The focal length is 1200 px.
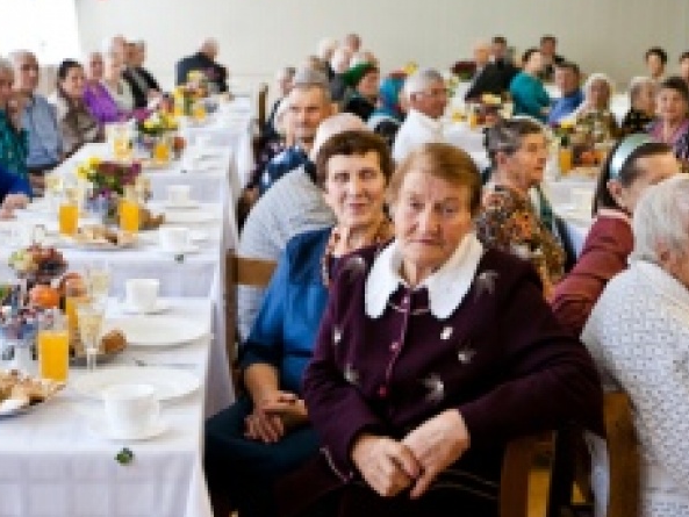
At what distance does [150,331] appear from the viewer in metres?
2.86

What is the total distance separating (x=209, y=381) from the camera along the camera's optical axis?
10.1 feet

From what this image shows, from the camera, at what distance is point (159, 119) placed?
717 cm

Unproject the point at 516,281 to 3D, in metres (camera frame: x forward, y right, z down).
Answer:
(2.45, 0.35, 0.05)

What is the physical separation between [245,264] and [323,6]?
457 inches

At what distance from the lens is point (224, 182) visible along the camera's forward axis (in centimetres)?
602

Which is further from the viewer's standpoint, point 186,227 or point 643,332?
point 186,227

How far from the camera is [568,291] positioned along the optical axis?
9.91 ft

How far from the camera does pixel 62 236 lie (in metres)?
4.15

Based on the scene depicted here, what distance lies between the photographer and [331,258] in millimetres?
3084

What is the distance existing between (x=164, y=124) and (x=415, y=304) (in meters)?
4.70

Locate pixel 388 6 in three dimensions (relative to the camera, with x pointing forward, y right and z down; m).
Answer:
(14.61, 0.54, -3.08)

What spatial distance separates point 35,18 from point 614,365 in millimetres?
10417

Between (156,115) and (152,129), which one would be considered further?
(156,115)

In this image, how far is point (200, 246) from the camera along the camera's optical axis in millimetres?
4110

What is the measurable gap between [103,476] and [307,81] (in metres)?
4.24

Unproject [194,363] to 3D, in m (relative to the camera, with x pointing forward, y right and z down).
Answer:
(2.65, -0.33, 0.23)

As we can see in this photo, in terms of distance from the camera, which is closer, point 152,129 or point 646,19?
point 152,129

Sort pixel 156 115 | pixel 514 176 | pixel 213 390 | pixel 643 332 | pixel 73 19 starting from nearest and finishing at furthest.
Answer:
pixel 643 332 < pixel 213 390 < pixel 514 176 < pixel 156 115 < pixel 73 19

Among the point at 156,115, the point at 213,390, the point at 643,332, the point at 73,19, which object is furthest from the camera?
the point at 73,19

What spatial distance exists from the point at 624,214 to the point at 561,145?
3.26 metres

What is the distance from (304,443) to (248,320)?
32.8 inches

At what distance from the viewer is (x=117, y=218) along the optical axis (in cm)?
433
